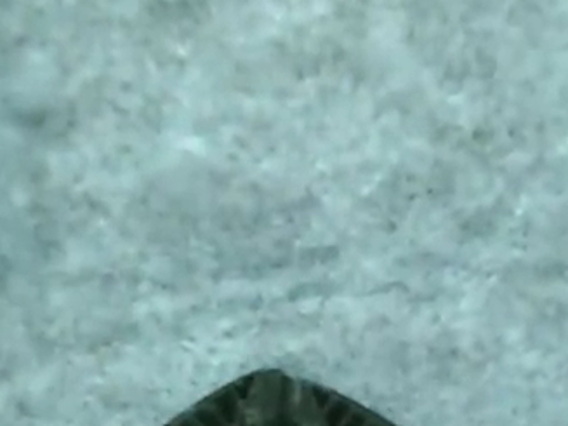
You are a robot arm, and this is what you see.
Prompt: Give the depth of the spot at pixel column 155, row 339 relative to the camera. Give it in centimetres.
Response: 11.9 centimetres

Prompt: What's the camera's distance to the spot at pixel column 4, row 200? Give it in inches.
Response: 4.8 inches

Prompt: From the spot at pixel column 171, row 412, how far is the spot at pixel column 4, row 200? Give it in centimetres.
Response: 4.0 centimetres

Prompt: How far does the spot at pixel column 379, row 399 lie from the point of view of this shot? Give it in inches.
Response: 4.5 inches

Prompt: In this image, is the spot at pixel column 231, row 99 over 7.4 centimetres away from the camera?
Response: yes

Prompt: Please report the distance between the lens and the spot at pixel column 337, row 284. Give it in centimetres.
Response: 11.5 centimetres

